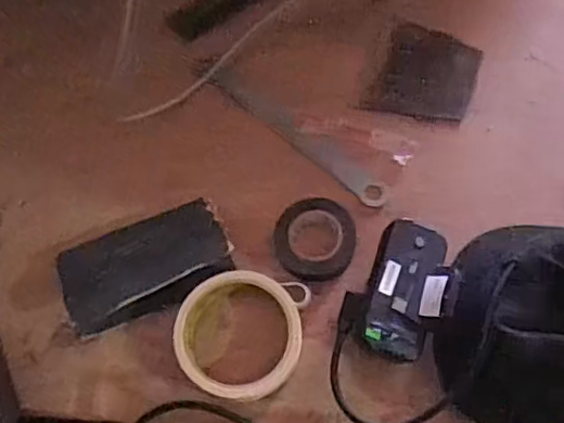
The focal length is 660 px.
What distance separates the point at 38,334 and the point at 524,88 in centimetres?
46.5

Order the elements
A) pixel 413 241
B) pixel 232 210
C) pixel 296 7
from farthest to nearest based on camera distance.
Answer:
pixel 296 7 > pixel 232 210 > pixel 413 241

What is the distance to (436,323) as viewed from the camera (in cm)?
47.7

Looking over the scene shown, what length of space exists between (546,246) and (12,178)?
44.1 cm

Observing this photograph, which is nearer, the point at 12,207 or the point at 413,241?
the point at 413,241

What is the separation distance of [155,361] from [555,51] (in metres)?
0.456

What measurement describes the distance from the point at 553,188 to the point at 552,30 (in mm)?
176

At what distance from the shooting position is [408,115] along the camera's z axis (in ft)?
1.925

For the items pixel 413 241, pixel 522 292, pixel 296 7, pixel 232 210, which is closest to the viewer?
pixel 522 292

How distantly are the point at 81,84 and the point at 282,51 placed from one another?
18.4 cm

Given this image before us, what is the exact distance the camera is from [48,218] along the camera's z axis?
1.872ft

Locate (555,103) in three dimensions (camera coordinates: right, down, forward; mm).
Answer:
(248, -98, 589)

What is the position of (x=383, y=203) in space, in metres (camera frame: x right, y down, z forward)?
(0.085, -0.007, 0.554)

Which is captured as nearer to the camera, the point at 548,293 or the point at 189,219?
the point at 548,293

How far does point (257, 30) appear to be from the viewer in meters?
0.621

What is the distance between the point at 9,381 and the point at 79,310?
0.072m

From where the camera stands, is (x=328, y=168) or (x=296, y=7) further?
(x=296, y=7)

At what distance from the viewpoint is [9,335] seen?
518mm

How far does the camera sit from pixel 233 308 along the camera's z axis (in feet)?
1.735

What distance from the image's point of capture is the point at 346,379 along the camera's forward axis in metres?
0.493

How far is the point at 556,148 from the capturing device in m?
0.566

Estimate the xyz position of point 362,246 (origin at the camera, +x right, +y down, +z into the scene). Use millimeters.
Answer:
(66, 29, 535)

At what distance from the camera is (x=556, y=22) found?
0.629m
